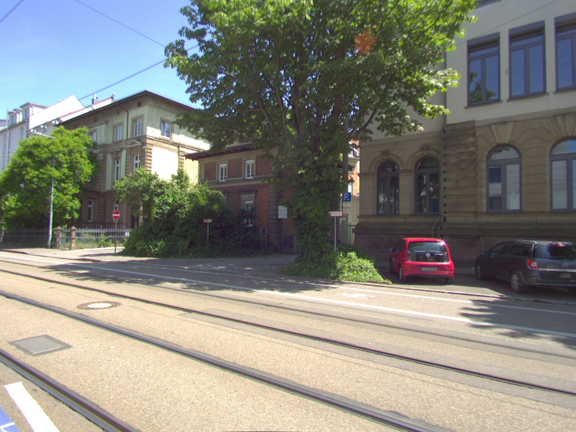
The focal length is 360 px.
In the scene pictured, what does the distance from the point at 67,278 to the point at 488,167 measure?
56.7 feet

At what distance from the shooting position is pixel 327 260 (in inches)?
537

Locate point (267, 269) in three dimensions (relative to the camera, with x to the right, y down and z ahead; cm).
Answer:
(-86, 212, 1479)

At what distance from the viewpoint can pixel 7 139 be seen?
49449 millimetres

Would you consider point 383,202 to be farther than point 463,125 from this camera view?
Yes

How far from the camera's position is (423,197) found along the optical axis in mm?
21741

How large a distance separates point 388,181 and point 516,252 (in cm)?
1203

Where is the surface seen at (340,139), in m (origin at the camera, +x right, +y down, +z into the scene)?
(1.69, -2.44, 11.92)

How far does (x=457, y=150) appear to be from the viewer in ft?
56.0

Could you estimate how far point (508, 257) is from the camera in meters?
11.3

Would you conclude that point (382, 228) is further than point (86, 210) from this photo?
No

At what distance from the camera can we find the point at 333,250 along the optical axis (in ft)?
44.8

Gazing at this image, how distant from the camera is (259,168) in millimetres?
24479

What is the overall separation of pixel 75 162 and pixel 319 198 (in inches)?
948

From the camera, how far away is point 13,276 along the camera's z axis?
33.4 ft

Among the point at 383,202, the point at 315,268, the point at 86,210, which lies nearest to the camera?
the point at 315,268

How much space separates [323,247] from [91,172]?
2544cm

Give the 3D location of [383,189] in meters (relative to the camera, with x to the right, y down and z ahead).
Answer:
(5.78, -1.54, 22.36)

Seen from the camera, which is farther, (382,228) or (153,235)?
(153,235)

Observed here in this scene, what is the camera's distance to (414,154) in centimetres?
1899

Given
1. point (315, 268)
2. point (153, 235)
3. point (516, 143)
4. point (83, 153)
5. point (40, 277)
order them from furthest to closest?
point (83, 153)
point (153, 235)
point (516, 143)
point (315, 268)
point (40, 277)

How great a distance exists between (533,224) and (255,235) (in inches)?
535

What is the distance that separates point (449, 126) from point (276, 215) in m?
11.1
